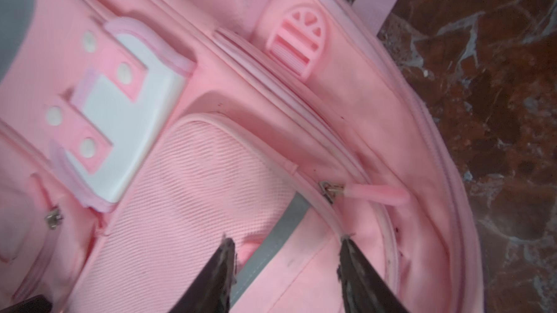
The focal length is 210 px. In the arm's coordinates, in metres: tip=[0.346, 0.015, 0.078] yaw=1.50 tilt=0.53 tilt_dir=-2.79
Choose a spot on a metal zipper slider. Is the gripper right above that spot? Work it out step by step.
Metal zipper slider: at (53, 218)
Spot straight below the gripper: (294, 231)
Offset right in the image ≈ -0.176 m
Offset up in the image ≈ -0.010 m (measured parallel to the ground, though from here the point appears above the landing spot)
Image right, in the arm's axes = (cos(yaw), sin(yaw)) = (cos(1.50), sin(1.50)) = (0.071, 0.997)
Image up, in the arm's axes = (-sin(yaw), cos(yaw)) = (-0.997, 0.071)
Move = offset right * image right + offset up * image up = -0.176 * (0.071, 0.997) + (-0.010) * (-0.997, 0.071) = (-0.003, -0.176) m
Target = tip + move = (0.346, 0.015) + (-0.003, -0.176) = (0.343, -0.161) m
Distance to move = sqrt((-0.003)^2 + (-0.176)^2) = 0.176 m
Lined up (within 0.02 m)? 0.176 >= 0.02, so no
